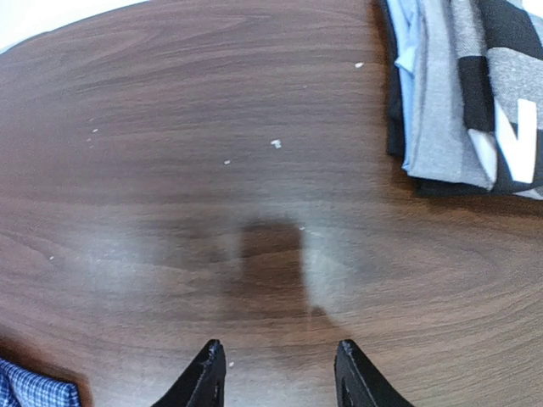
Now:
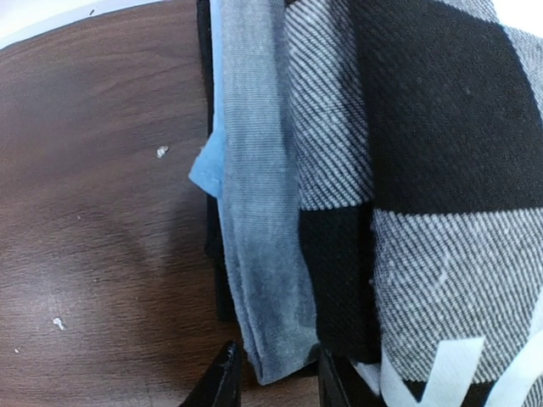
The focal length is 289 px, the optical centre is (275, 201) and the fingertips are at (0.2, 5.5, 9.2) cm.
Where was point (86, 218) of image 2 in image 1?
[309, 88]
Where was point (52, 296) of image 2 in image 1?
[274, 126]
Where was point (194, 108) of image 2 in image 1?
[376, 49]
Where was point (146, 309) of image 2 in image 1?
[342, 142]
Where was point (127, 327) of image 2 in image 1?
[328, 150]
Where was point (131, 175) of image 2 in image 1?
[340, 72]
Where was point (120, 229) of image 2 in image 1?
[332, 97]
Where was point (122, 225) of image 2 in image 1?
[334, 95]
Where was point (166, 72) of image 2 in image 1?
[357, 27]
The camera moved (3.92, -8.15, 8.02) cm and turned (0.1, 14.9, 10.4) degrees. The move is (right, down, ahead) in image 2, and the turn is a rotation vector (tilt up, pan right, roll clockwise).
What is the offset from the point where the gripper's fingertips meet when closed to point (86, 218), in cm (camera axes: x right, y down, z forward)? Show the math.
Same point in image 1: (309, 88)
Lens distortion: too large to triangulate
Depth ≈ 10.0 cm
Right of the camera ≈ -7.7 cm
Down from the camera ≈ 0.7 cm
Offset = (right, down, depth) − fingertips = (-7.7, 0.7, 10.0) − (0.2, 5.5, 9.2) = (-7.9, -4.8, 0.8) cm
Between the fingers? no
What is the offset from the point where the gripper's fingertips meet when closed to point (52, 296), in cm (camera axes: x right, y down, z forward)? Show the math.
Same point in image 1: (274, 126)
Lens distortion: too large to triangulate
Depth ≈ 9.0 cm
Right of the camera ≈ -9.3 cm
Down from the camera ≈ 3.9 cm
Offset = (right, down, depth) − fingertips = (-9.3, 3.9, 9.0) − (0.2, 5.5, 9.2) = (-9.5, -1.6, -0.2) cm
Between the fingers? no
